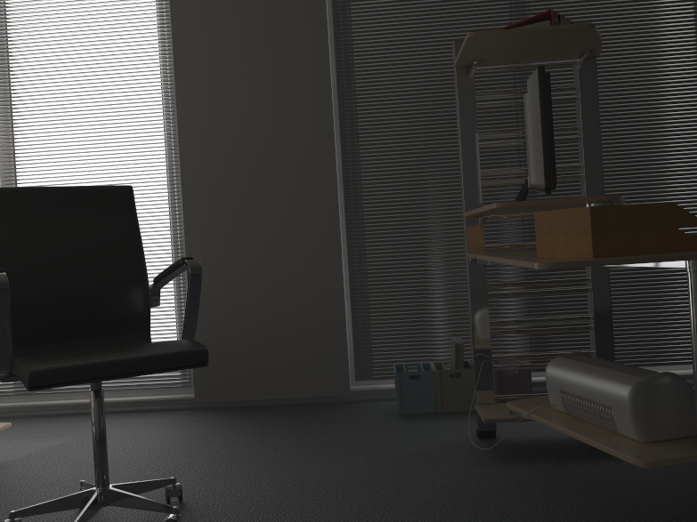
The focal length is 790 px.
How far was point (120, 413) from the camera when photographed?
4.00 m

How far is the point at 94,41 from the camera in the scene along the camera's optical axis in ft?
13.4

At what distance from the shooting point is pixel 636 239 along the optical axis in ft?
5.98

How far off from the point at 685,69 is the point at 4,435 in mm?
3746

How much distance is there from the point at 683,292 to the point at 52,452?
3069mm

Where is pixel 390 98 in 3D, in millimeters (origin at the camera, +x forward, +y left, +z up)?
(4038, -213, 834)

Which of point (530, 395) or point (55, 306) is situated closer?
point (55, 306)

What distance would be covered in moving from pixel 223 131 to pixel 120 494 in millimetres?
2172

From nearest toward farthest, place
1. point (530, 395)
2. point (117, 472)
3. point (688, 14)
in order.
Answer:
point (117, 472) → point (530, 395) → point (688, 14)

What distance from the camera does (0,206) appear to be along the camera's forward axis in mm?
2433

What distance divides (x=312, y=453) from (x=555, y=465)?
90 cm

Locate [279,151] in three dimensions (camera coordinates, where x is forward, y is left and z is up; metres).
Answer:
(3.99, 0.35, 0.56)

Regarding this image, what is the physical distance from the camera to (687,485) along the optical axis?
8.04 feet

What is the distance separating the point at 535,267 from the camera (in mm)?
1765

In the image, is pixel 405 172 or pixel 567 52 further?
pixel 405 172

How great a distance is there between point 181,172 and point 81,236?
5.02 feet

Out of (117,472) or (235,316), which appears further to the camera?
(235,316)

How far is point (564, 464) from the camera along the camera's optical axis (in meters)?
2.73

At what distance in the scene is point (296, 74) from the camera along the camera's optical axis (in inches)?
157

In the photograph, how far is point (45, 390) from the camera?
421 centimetres

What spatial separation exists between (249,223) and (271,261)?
0.22m

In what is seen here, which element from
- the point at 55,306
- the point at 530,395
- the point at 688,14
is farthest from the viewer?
the point at 688,14

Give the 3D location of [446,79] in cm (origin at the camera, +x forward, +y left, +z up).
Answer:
(402, -50, 92)
